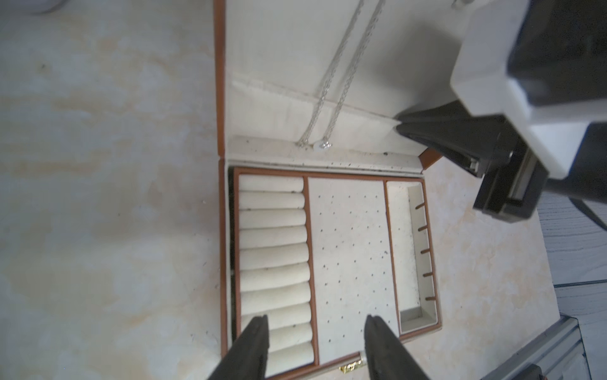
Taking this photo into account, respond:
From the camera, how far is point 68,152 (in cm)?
16.9

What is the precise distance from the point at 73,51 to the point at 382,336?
295 mm

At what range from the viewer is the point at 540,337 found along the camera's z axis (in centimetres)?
42.1

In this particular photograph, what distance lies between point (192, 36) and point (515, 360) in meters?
0.665

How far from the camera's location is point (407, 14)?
0.389 ft

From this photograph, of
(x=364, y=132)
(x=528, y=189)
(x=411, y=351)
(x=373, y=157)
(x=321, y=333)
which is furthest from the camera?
(x=411, y=351)

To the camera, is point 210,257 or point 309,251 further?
point 210,257

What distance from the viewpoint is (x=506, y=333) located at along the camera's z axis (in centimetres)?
37.9

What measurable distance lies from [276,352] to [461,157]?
0.203 m

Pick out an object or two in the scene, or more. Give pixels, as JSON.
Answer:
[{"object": "jewelry chain", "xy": [327, 85]}]

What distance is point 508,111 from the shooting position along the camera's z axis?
84 millimetres

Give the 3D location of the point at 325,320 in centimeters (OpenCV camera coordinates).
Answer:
(1.3, 9.3, 17.5)

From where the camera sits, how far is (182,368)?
18.2 cm

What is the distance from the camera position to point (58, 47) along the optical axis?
174mm

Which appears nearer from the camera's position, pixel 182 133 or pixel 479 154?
pixel 479 154

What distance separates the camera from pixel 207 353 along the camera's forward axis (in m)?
0.191

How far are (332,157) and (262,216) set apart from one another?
85mm

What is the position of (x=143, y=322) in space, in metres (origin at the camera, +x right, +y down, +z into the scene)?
(-0.138, 0.095, 0.175)
